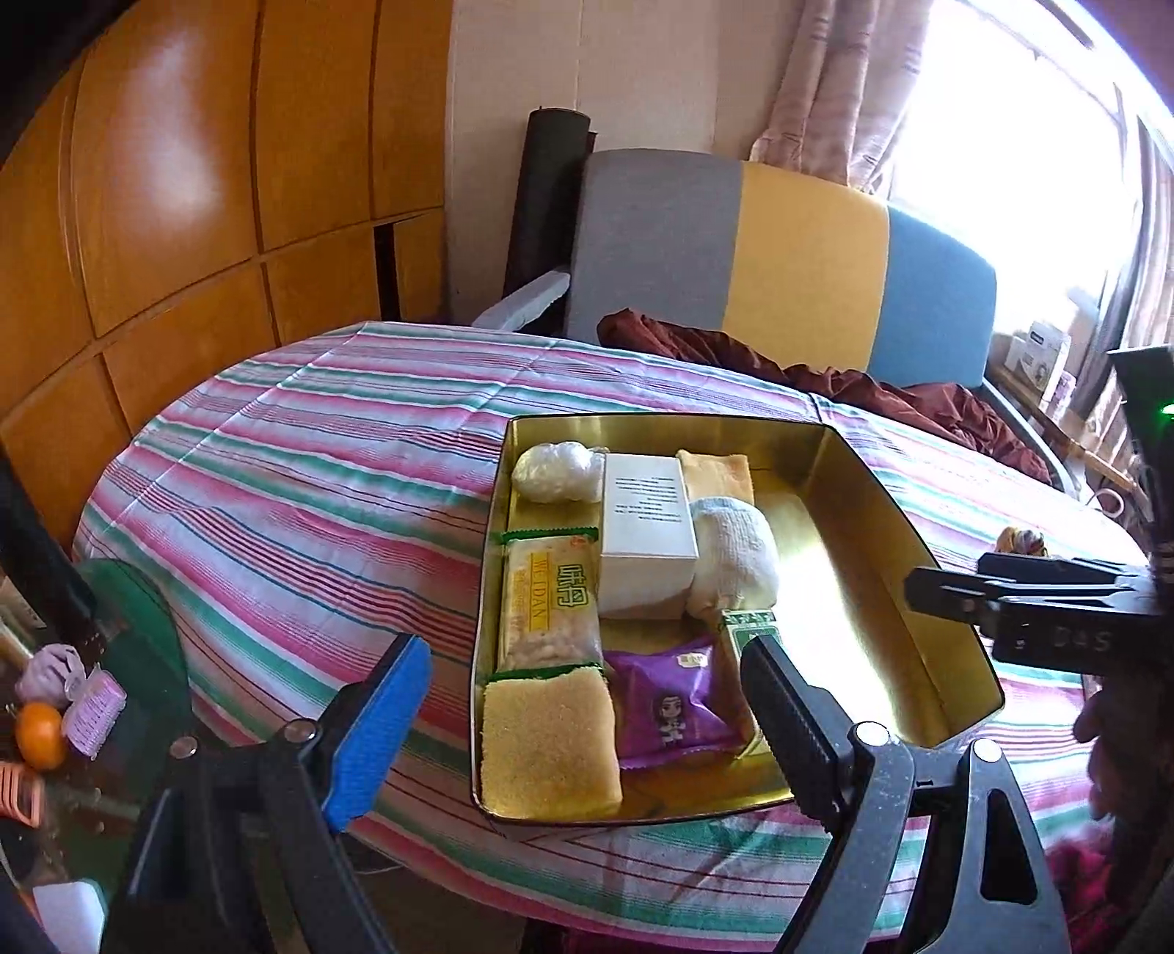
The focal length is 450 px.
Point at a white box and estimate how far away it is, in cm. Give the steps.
Location: (646, 536)
Edges: (601, 534), (695, 539)
Size in pixels = √((695 − 601)² + (539 − 534)²) = 94 px
Real size ≈ 5.1 cm
Depth = focal length × real size ÷ size in pixels = 450 × 5.1 ÷ 94 = 24.4 cm
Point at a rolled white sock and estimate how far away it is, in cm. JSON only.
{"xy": [734, 558], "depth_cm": 23.6}
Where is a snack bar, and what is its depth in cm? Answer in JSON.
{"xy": [546, 602], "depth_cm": 24.0}
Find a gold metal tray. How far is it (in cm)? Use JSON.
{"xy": [865, 514], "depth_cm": 30.5}
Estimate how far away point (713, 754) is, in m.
0.196
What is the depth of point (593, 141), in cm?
93.5
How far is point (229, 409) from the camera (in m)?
0.454
